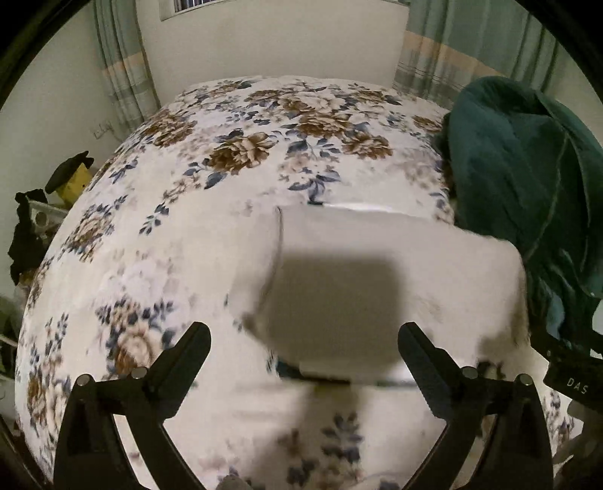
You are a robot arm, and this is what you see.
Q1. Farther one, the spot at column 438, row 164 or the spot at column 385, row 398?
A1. spot at column 438, row 164

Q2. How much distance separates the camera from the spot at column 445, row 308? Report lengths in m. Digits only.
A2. 0.202

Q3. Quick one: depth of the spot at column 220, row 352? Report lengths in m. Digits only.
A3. 0.293

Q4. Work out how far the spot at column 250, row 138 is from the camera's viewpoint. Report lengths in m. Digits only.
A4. 0.544

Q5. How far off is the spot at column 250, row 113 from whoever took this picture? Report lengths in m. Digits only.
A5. 0.621

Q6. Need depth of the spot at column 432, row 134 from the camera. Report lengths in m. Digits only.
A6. 0.584

